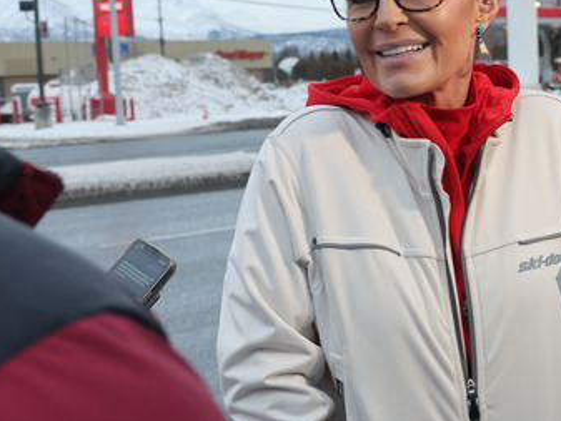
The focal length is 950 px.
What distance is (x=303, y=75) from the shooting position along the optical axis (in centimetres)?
6781

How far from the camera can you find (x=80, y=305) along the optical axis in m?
0.80

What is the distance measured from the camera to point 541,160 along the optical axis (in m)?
2.32

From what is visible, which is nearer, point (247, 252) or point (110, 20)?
point (247, 252)

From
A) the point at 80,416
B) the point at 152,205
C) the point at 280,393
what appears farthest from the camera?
the point at 152,205

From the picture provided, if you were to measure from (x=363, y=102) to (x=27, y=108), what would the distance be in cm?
3968

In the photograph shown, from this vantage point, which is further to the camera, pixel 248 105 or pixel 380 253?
pixel 248 105

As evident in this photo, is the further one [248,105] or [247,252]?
[248,105]

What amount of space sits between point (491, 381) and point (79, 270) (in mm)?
1468

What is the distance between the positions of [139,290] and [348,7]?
95 cm

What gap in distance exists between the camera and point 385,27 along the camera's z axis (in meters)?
2.44

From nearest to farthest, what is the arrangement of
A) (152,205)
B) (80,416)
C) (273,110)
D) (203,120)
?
(80,416), (152,205), (203,120), (273,110)

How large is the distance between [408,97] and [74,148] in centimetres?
1912

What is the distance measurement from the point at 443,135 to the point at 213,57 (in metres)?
44.3

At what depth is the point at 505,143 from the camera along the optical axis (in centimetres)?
234

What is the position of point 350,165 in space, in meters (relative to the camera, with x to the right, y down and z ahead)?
(0.17, -0.11, 2.29)

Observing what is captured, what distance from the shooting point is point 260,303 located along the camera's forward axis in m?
2.19

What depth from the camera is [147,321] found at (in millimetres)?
856

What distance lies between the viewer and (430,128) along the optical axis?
2.26 meters

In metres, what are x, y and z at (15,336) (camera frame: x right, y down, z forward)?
(-0.20, 0.10, 0.77)

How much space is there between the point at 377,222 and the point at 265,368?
41cm

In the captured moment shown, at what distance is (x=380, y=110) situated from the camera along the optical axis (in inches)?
91.8

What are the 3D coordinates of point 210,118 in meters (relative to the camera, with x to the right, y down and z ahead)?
(-2.20, -2.94, 31.03)
